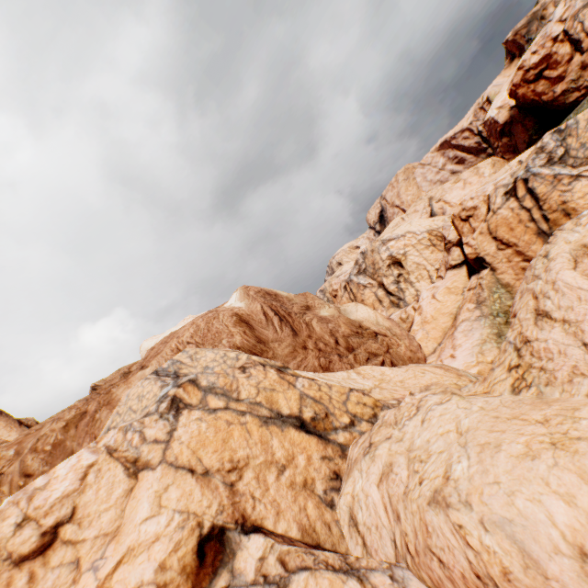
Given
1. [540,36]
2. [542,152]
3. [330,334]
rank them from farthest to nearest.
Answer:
[540,36], [542,152], [330,334]

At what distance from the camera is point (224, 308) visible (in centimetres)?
1572

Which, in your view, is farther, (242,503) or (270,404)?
(270,404)

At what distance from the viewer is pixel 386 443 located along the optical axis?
671cm

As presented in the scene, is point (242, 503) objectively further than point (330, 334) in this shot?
No

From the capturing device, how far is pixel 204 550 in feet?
17.1

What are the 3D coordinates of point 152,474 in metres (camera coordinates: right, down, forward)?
(-3.01, 3.85, 6.27)

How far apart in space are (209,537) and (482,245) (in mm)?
23901

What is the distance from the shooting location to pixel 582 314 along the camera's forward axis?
5.16 meters

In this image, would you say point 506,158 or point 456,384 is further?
point 506,158

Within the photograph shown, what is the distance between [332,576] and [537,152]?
24.9 meters

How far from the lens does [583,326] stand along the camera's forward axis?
5.08 metres

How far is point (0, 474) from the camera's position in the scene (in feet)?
38.9

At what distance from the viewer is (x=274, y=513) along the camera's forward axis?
6195mm

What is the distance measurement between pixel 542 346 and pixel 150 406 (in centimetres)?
948

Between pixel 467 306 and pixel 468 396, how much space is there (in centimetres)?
1780

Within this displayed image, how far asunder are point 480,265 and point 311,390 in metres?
19.0

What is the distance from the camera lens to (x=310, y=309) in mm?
19953

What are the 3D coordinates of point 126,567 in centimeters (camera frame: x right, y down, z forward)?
(-282, 459, 494)

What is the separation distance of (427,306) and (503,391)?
21.2m

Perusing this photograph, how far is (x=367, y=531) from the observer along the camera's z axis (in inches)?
234

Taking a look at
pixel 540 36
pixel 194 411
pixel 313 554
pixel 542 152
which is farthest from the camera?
pixel 540 36

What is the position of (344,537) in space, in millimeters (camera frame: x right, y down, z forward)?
(1103, 5276, 6359)
